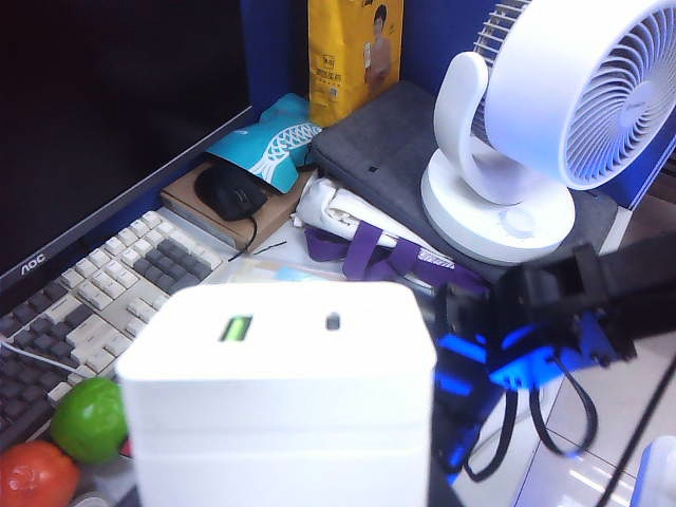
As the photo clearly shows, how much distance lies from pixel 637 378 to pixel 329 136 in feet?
4.37

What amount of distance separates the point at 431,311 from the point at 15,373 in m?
0.45

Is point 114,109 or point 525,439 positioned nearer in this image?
point 114,109

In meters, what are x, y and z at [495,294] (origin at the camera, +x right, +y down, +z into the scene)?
(0.102, 0.027, 0.330)

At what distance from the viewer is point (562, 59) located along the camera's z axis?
1.403ft

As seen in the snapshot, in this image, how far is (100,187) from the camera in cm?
46.0

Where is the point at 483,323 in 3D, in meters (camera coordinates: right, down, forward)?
(0.089, 0.045, 0.312)

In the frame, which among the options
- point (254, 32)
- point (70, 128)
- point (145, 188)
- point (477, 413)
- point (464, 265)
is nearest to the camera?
point (477, 413)

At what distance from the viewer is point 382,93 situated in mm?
808

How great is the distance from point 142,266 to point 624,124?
0.56 metres

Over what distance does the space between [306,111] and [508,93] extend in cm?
46.6

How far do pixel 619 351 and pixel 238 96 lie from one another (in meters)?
0.49

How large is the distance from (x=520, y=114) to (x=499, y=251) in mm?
186

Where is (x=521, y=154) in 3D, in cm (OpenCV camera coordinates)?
(18.3, -10.5, 50.6)

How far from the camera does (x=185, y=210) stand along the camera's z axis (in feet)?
2.34

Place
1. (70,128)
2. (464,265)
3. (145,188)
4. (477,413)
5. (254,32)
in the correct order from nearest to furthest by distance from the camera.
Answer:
(477,413) → (70,128) → (145,188) → (464,265) → (254,32)

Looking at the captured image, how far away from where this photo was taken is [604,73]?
422mm

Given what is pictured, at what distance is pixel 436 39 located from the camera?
80.2cm

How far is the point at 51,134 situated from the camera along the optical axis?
0.39m

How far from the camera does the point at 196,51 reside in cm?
49.7

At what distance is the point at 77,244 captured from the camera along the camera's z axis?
602 mm

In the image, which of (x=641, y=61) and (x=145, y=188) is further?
(x=145, y=188)

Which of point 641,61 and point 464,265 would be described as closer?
point 641,61
